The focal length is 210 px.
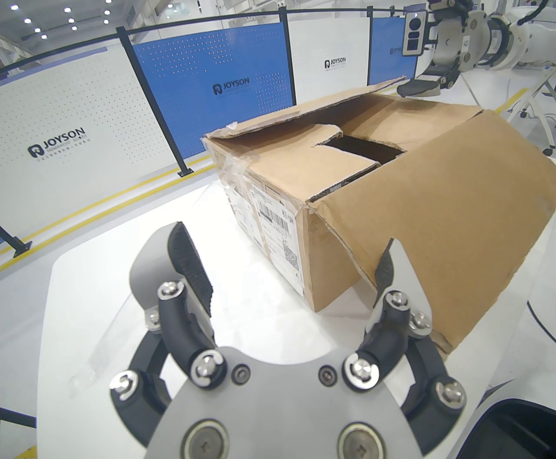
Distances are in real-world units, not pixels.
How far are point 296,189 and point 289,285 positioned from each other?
168mm

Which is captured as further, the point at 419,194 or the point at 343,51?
the point at 343,51

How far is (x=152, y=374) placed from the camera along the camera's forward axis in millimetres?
71

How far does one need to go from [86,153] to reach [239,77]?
4.869ft

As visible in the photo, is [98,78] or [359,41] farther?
[359,41]

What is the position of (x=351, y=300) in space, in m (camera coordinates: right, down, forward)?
(0.085, 0.085, 0.248)

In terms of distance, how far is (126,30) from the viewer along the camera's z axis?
137.9cm

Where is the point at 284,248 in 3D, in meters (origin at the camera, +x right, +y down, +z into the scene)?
(0.003, 0.019, 0.213)

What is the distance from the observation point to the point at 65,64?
1.260m

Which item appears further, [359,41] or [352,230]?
[359,41]

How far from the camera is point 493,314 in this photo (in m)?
0.211

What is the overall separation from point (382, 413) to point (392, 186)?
136 millimetres

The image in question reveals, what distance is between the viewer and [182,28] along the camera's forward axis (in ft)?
5.027

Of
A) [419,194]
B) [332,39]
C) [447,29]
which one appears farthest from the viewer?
[332,39]

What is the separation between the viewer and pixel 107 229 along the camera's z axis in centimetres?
158.3

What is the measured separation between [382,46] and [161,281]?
381.9cm

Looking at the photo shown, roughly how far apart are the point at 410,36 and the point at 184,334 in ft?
1.604

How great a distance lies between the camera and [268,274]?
0.299 m

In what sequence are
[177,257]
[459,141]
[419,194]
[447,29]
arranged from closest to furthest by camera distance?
[177,257]
[419,194]
[459,141]
[447,29]

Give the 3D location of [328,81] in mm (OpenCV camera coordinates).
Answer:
(575, -1833, 2495)

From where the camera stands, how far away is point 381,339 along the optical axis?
2.68 inches

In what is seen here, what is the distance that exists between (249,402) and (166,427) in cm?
2.0

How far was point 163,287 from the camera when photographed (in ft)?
0.268
